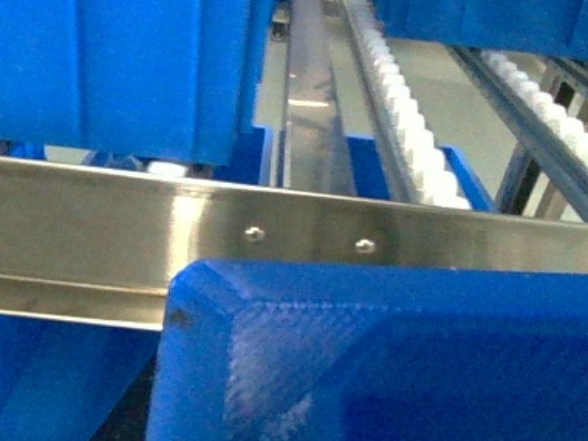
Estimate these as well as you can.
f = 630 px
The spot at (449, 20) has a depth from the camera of 0.745 meters.
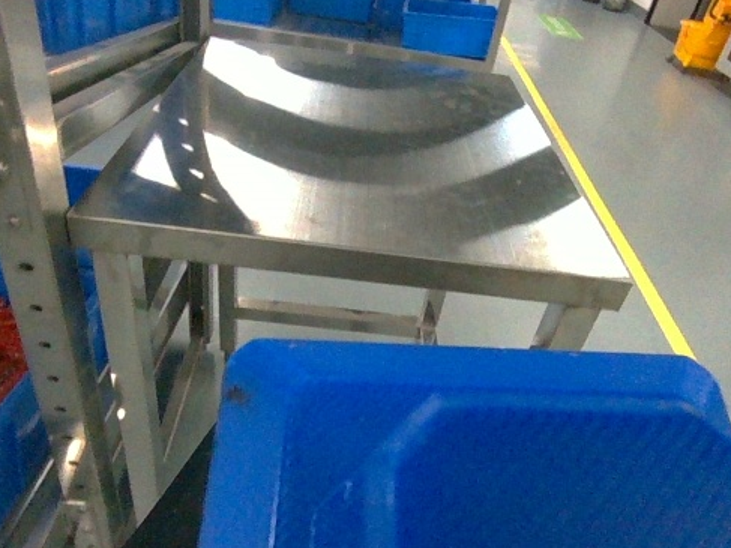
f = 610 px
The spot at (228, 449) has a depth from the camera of 0.125 meters.
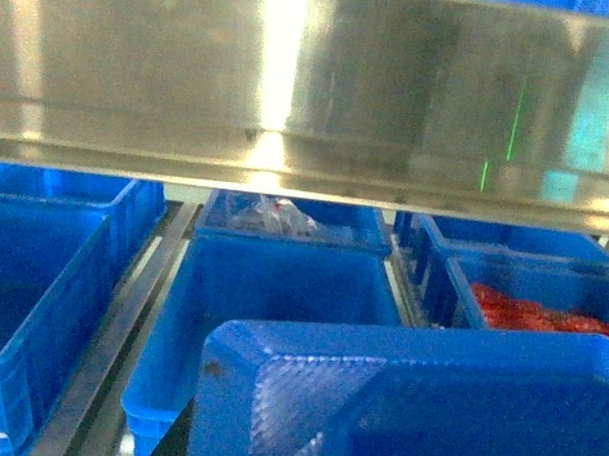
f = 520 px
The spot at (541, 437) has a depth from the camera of 0.066 meters.
